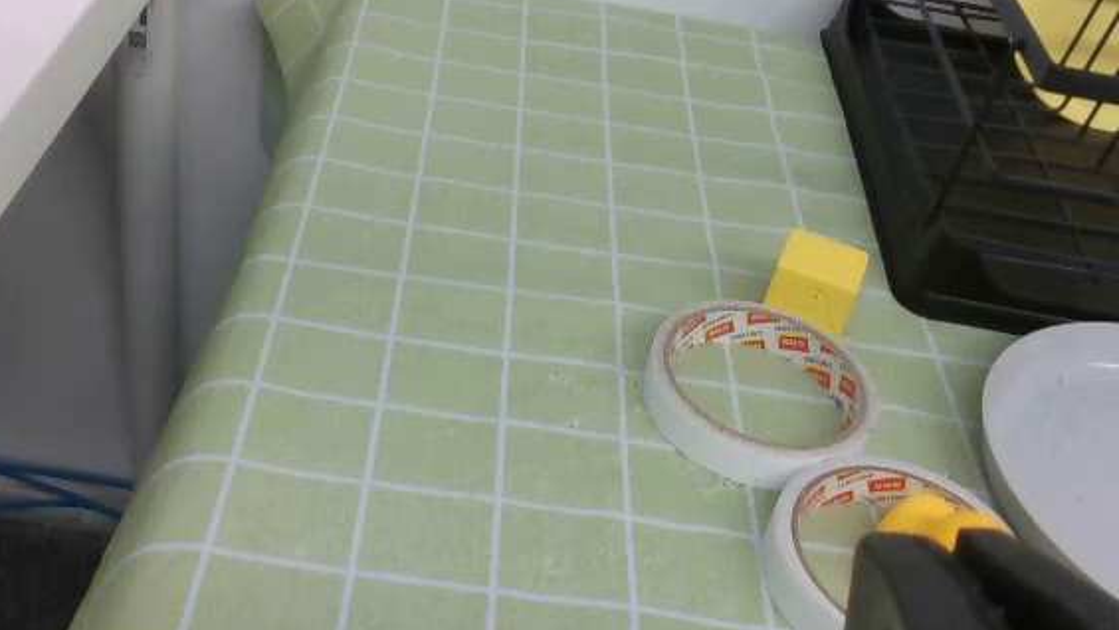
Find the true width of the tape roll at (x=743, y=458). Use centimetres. 9.1
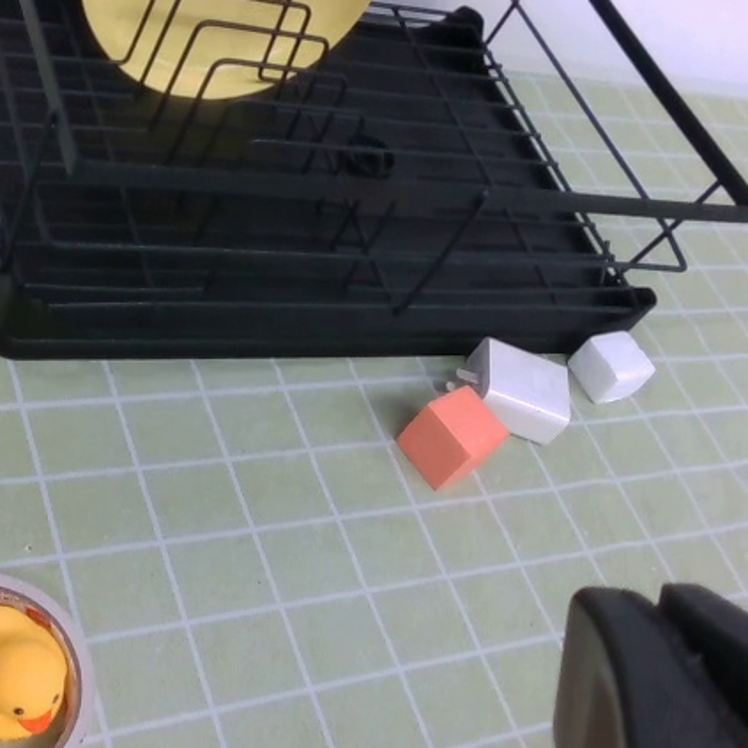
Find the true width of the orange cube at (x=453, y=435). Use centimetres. 5.0
